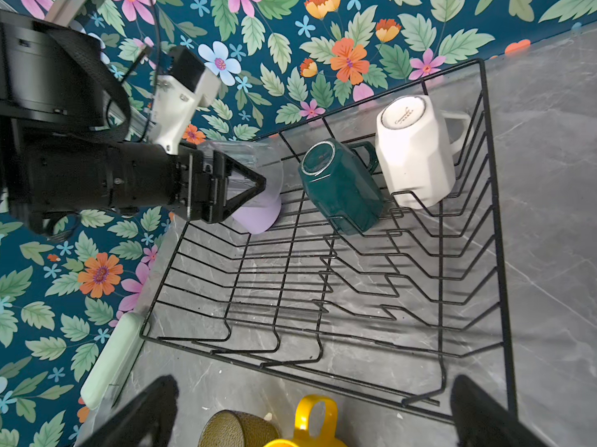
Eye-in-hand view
> Assuming x increases rightward, does the plain white mug have a smaller x-coordinate than the image's centre pixel? Answer in JSON.
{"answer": "no"}
> If you counted objects on each side of the photo's vertical midline, which side's count, right or left, would include the plain white mug? Answer in JSON.
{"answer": "right"}
